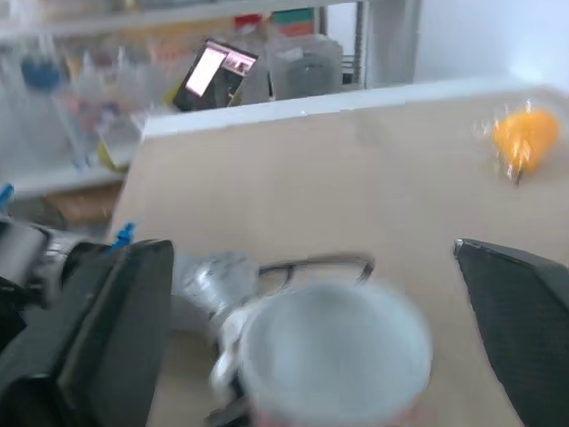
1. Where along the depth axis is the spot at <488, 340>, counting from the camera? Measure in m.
The spot at <488, 340> sits about 0.089m away.
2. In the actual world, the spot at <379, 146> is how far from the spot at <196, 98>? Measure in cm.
Approximately 65.1cm.
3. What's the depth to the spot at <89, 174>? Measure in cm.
It's roughly 112.1cm from the lens.
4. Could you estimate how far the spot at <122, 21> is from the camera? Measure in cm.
I'd estimate 98.0cm.
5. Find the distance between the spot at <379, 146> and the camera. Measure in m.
Roughly 0.611m from the viewpoint.
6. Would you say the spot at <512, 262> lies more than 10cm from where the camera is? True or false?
false
